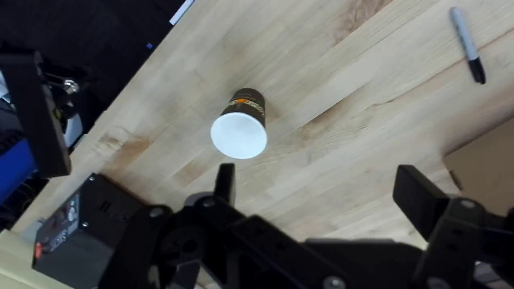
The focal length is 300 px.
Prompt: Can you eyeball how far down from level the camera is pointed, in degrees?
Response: 51

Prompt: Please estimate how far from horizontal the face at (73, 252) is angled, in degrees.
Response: 3

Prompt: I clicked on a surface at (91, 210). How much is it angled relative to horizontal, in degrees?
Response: 88

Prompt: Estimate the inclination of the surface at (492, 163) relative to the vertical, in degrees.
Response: 8

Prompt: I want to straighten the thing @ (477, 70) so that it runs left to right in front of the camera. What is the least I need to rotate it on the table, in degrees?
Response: 53

